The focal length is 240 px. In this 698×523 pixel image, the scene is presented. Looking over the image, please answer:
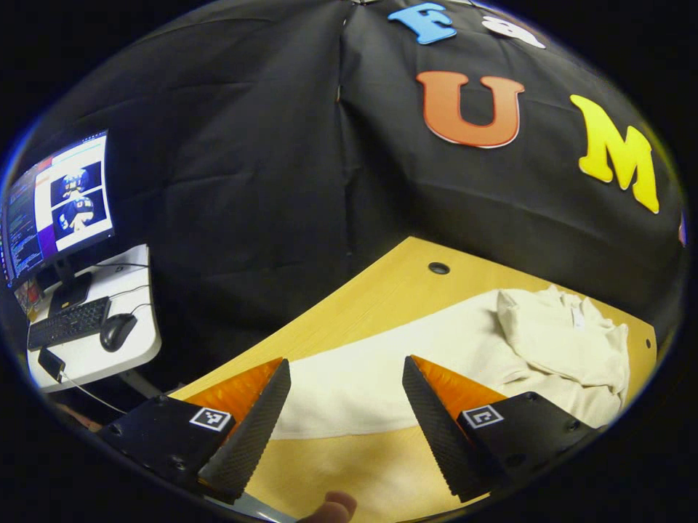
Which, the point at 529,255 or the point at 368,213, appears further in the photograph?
the point at 368,213

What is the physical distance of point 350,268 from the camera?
0.88 m

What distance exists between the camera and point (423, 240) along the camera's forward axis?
650mm

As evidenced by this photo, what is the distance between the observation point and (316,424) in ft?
0.63

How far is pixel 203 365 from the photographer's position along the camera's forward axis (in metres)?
0.90

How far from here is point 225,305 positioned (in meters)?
0.81

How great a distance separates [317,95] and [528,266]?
2.701ft

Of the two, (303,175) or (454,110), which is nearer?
(454,110)

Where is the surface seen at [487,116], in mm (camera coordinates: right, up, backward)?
(338, 410, -388)

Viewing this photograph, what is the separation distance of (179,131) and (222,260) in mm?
539

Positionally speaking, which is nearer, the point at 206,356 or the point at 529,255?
the point at 529,255

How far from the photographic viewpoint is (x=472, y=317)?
0.34m

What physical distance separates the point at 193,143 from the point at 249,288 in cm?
62.1

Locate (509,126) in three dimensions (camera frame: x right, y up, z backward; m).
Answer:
(0.383, 0.375, -0.365)

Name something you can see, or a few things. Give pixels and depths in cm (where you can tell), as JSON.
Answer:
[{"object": "white desk", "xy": [92, 363]}, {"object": "keyboard", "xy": [68, 322]}, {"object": "lit monitor", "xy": [57, 203]}, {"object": "wooden table", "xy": [359, 298], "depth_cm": 40.6}]

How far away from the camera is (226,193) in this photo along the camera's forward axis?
2.075 feet

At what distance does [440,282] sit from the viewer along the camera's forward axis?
456 mm

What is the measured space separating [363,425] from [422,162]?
63.6 centimetres
